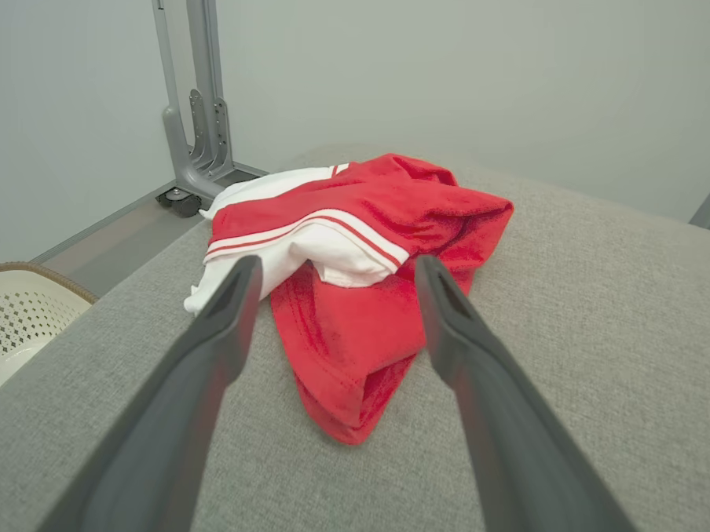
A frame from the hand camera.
> What depth would a depth sensor at the camera report for pixel column 671, row 231?
[1] 568 millimeters [2] 863 millimeters [3] 1313 millimeters [4] 373 millimeters
4
> Measure pixel column 43, row 322 to pixel column 610, row 74, straight line.
[1] 579 millimeters [2] 360 millimeters [3] 931 millimeters
3
> Does pixel column 610, row 74 lie farther from the camera than pixel column 681, row 500?
[1] Yes [2] No
1
> Tell me how far it is between pixel column 671, row 231 and pixel column 43, row 82.
[1] 205 millimeters [2] 325 millimeters [3] 517 millimeters [4] 821 millimeters
4
> Find out if pixel column 43, row 322 is farther than 330 millimeters from the camera
[1] Yes [2] No
1
